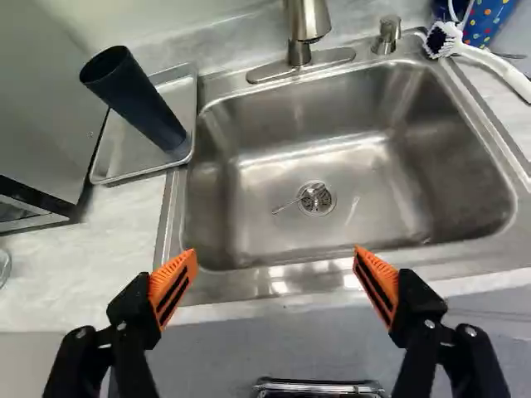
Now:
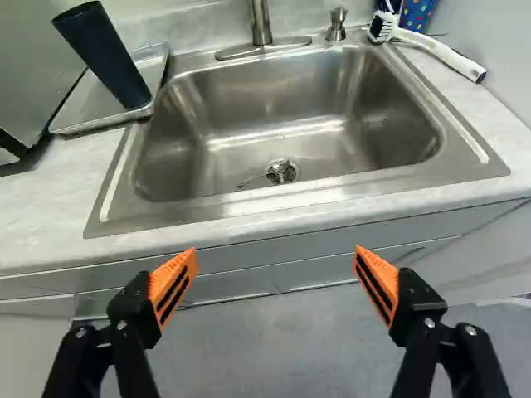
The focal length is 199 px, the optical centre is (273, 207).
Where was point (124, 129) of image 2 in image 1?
[165, 177]
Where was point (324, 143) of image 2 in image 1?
[365, 162]
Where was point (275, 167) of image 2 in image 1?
[310, 191]
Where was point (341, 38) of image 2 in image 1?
[390, 51]
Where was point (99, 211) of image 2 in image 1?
hidden
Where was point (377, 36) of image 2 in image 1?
[435, 51]
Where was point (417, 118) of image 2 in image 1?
[483, 168]
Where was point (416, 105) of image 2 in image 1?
[483, 153]
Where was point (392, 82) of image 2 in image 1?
[453, 114]
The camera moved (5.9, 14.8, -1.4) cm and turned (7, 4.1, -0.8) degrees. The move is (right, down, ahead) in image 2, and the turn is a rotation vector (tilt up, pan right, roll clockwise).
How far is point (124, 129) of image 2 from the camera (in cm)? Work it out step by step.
Same point in image 1: (165, 177)
Lens distortion: small
With the camera's turn undone = (165, 177) rotated by (-7, -4.1, 0.8) degrees = (147, 199)
Shift in y = 199 - 129 = 70 px
Pixels from centre = 199 - 207 = -8 px
Depth = (focal length * move down - pixels from centre * move ahead) / shift = (199 * 14.8 - (-8) * (-1.4)) / 70 = (2945.2 - 11.2) / 70 = 2934 / 70 = 41.9 cm
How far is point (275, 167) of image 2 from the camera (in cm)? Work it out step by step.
Same point in image 1: (310, 191)
Lens distortion: small
With the camera's turn undone = (310, 191) rotated by (-7, -4.1, 0.8) degrees = (295, 216)
Shift in y = 216 - 167 = 49 px
Pixels from centre = 216 - 207 = 9 px
Depth = (focal length * move down - pixels from centre * move ahead) / shift = (199 * 14.8 - 9 * (-1.4)) / 49 = (2945.2 - (-12.6)) / 49 = 2957.8 / 49 = 60.4 cm
